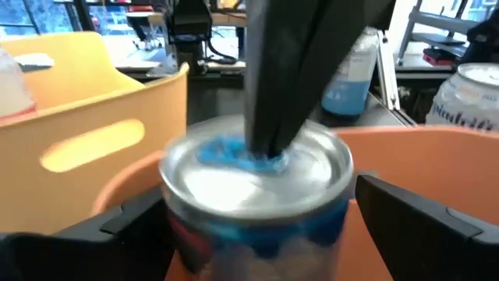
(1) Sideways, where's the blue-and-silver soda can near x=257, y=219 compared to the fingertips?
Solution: 0.3 inches to the left
